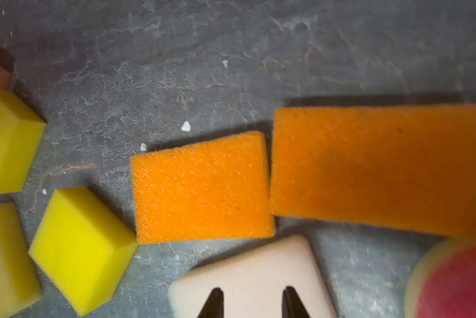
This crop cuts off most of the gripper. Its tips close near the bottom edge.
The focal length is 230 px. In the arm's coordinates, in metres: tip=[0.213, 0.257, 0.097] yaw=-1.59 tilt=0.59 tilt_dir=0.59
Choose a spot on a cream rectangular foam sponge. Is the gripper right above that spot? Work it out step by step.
Cream rectangular foam sponge: pixel (245, 265)
Spot straight below the gripper: (280, 250)
Offset right in the picture ≈ -0.024 m
Offset up in the picture ≈ -0.011 m
Picture right, in the arm's axes = (cos(yaw), sin(yaw)) = (cos(-1.59), sin(-1.59)) = (-0.019, -1.000)
Picture up, in the arm's axes = (-sin(yaw), cos(yaw)) = (1.000, -0.019)
Move = offset right * picture right + offset up * picture up = -0.024 * (-0.019, -1.000) + (-0.011) * (1.000, -0.019) = (-0.011, 0.024) m
New position = tip + move = (0.213, 0.257) + (-0.011, 0.024) = (0.202, 0.281) m
Distance to move = sqrt((-0.011)^2 + 0.024^2) = 0.026 m
Lined up (within 0.02 m)? 0.026 >= 0.02, so no
